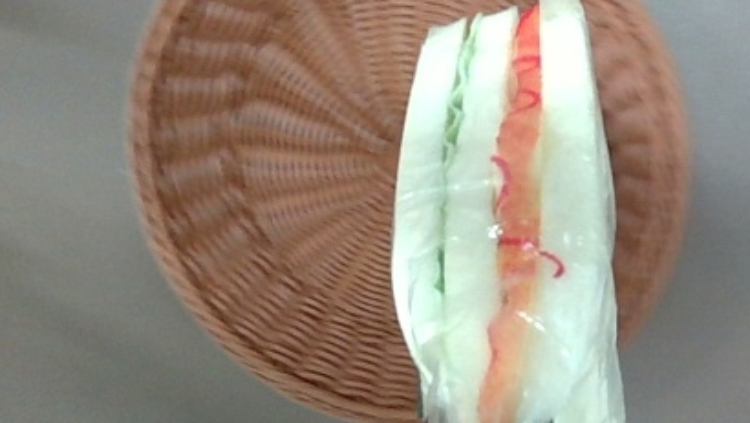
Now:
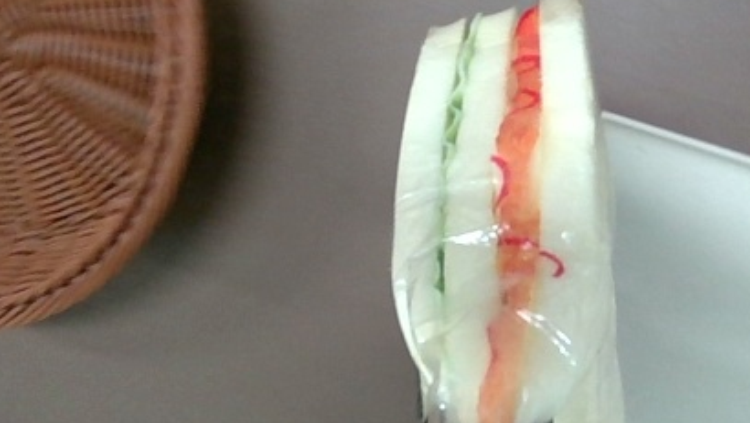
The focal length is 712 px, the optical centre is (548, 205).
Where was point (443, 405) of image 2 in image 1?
moved
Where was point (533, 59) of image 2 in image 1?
moved
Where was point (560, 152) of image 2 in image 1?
moved
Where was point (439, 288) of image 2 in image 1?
moved
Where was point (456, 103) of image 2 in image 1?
moved
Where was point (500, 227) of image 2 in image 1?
moved
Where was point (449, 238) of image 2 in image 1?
moved
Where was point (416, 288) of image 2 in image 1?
moved
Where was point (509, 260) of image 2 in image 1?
moved
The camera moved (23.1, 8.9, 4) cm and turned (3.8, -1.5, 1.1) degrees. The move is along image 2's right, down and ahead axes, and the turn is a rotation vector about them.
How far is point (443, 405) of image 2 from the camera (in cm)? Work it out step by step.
Same point in image 1: it moved, so can't triangulate
Depth ≈ 13.1 cm
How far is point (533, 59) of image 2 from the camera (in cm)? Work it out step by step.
Same point in image 1: it moved, so can't triangulate
Depth ≈ 16.4 cm
